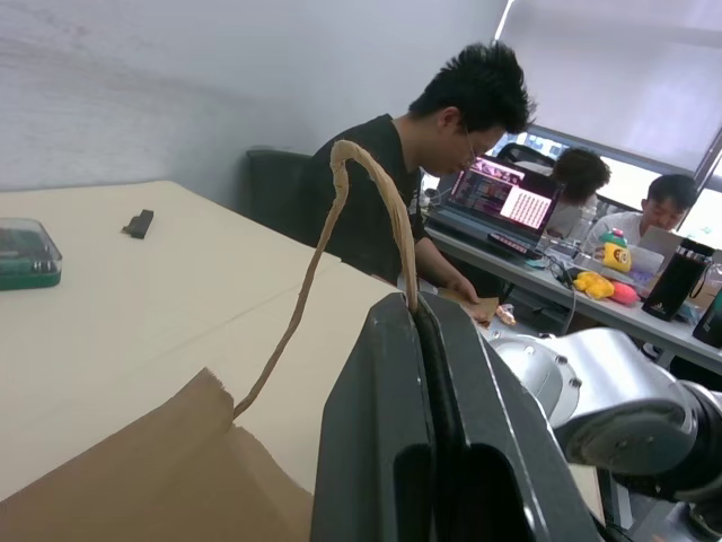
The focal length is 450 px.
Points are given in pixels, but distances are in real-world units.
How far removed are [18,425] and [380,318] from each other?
34.4 centimetres

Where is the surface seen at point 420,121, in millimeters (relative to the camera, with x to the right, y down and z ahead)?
(130, -326, 943)

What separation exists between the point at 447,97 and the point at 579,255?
30.69 inches

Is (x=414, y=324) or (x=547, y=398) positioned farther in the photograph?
(x=547, y=398)

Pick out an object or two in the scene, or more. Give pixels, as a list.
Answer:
- tan cord handle [399,219]

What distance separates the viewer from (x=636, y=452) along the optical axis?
231mm

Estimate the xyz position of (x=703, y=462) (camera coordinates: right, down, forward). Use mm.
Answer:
(183, 99, 234)

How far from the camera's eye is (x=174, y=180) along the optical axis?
0.983 meters

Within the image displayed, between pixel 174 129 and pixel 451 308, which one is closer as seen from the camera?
pixel 451 308

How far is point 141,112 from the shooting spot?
826mm

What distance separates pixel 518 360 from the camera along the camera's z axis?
9.11 inches

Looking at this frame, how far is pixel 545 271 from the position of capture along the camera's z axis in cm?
128.3

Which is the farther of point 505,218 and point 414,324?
point 505,218

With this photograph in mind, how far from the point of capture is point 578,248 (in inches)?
59.24

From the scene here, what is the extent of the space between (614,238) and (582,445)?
1.393 metres

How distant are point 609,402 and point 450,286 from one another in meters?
0.963

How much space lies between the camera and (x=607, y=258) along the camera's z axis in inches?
53.27

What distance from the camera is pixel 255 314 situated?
54.3cm
